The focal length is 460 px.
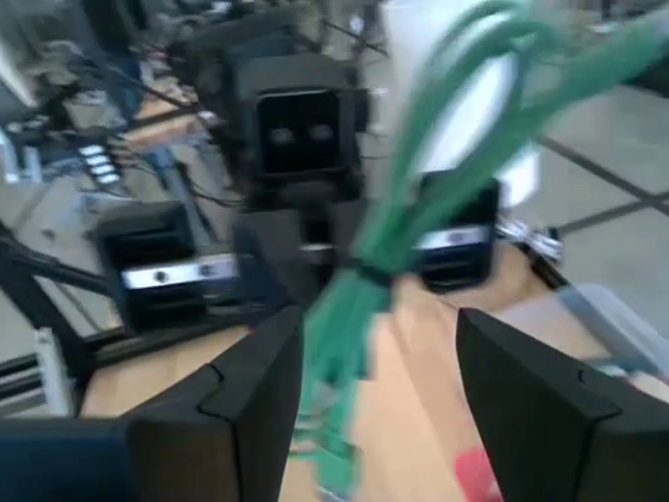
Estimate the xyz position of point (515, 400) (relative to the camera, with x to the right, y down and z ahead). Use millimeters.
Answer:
(31, 26, 78)

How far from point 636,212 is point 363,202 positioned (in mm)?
2286

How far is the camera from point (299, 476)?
1.696 ft

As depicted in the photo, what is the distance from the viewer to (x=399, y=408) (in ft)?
1.826

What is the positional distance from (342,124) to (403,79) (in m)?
0.336

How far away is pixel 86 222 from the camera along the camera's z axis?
2997 mm

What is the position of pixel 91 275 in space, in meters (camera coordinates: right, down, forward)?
(-0.353, 0.036, 0.663)

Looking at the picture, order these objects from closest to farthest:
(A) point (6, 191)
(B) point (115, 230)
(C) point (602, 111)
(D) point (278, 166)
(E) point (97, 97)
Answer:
(B) point (115, 230)
(D) point (278, 166)
(E) point (97, 97)
(C) point (602, 111)
(A) point (6, 191)

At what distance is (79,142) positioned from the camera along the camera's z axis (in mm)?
1825

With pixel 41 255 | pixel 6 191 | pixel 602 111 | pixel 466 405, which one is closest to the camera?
pixel 466 405

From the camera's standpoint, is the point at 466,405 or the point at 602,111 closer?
the point at 466,405

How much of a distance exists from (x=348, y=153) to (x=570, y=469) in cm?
17.7

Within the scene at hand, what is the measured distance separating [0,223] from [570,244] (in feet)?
6.574

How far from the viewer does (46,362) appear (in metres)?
0.671

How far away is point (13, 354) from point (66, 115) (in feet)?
3.966

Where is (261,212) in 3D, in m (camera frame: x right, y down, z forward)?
(-0.031, -0.016, 0.192)

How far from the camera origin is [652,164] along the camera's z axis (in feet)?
7.552

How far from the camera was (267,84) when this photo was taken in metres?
0.192

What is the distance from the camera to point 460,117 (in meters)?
0.491

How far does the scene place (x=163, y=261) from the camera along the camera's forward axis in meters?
0.209

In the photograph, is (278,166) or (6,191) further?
(6,191)

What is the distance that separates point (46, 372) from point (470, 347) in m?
0.744

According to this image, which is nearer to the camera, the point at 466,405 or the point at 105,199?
the point at 466,405
